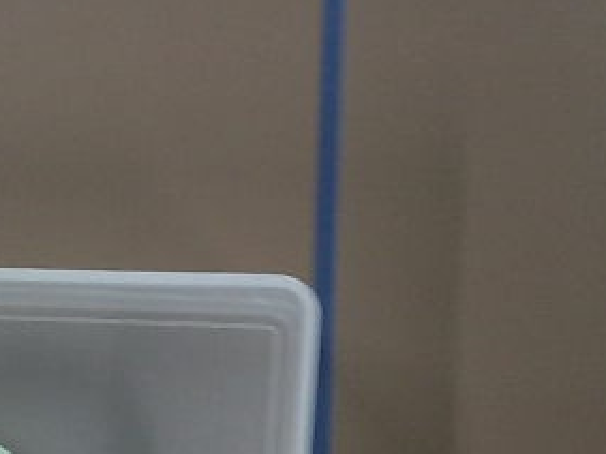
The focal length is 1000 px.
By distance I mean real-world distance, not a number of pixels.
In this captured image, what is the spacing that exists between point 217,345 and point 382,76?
0.15 m

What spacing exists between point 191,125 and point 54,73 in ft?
0.24

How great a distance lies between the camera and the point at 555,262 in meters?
0.47

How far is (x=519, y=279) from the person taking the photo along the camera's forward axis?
0.47 m

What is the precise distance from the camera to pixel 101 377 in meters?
0.46

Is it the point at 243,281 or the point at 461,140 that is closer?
the point at 243,281

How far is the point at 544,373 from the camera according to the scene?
46.0cm

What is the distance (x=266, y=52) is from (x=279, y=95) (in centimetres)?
2.2

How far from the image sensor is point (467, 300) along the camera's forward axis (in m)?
0.46

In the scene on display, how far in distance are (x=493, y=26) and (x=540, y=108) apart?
4.4cm

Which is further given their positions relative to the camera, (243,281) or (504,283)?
(504,283)

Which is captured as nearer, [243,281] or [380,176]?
[243,281]

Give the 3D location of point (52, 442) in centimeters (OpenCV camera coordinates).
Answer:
(-11.7, 10.1, 45.6)

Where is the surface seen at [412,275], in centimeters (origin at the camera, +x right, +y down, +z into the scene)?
(5.0, 2.2, 46.6)

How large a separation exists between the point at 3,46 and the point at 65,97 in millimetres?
41

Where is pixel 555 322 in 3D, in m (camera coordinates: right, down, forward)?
(0.113, 0.043, 0.463)

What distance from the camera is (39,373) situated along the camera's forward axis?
1.508 feet

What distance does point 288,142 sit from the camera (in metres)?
0.47

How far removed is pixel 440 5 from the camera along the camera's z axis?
1.581ft

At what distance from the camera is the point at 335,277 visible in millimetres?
466

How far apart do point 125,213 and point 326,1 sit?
139 mm
